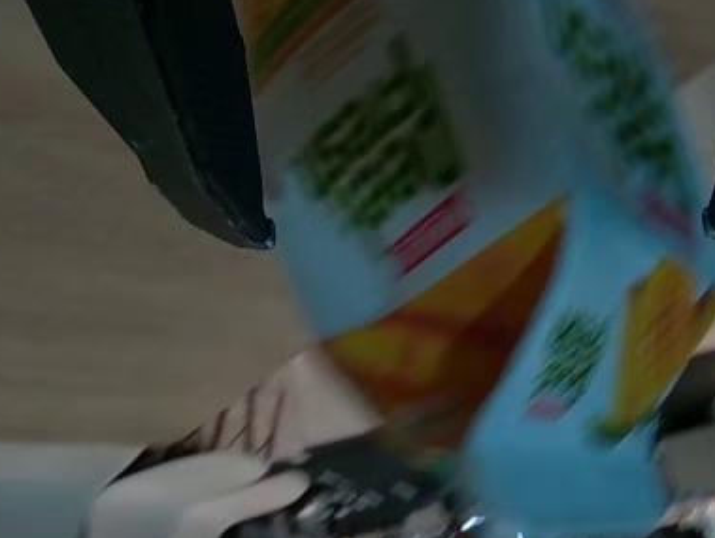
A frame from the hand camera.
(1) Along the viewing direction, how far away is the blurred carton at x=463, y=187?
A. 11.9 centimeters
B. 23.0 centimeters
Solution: A
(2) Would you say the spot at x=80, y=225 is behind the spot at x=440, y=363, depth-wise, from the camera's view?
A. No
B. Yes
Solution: B
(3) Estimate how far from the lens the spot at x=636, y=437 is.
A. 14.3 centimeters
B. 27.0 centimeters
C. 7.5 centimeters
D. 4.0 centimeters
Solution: A
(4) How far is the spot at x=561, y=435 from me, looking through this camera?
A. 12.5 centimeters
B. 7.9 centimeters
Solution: A
